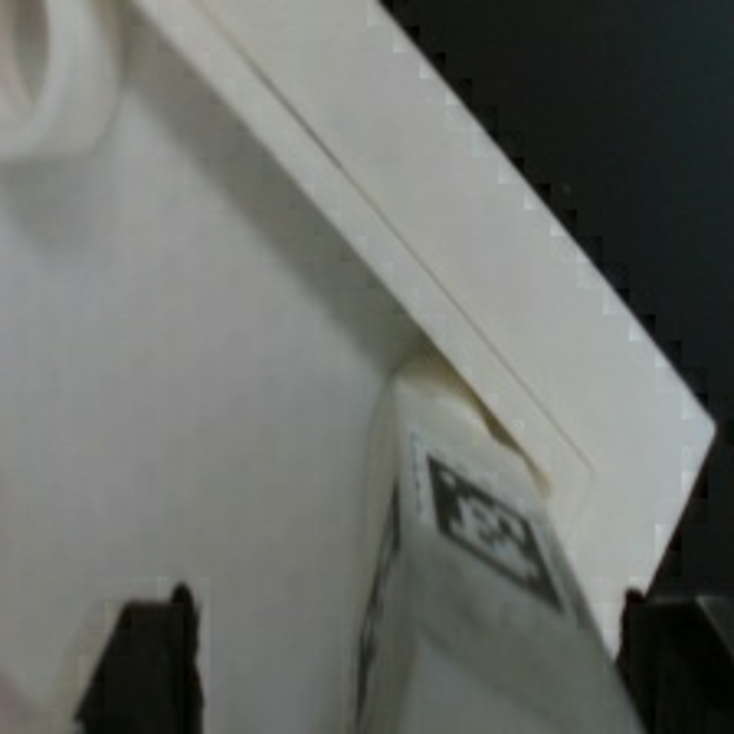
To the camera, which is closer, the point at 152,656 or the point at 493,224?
the point at 152,656

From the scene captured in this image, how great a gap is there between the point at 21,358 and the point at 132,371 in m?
0.031

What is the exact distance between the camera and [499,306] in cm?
11.7

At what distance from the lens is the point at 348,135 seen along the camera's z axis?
4.44 inches

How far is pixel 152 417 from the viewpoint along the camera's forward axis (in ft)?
0.480

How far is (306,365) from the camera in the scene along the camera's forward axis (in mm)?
144

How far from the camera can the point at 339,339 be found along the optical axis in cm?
14.3

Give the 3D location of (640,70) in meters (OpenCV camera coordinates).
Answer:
(0.071, -0.043, 0.137)

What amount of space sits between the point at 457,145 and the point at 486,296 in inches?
0.79

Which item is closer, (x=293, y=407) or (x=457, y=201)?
(x=457, y=201)

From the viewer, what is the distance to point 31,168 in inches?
5.49

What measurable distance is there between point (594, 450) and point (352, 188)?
0.065m

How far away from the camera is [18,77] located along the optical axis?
0.131 metres

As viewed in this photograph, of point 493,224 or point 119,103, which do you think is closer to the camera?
point 493,224

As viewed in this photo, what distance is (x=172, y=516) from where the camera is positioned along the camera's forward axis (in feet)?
0.491

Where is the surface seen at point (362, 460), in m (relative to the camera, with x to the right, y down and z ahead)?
(-0.003, 0.016, 0.146)

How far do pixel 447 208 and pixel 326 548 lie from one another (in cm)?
6.8

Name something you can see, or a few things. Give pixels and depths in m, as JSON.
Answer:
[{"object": "leg", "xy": [493, 542], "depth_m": 0.077}]
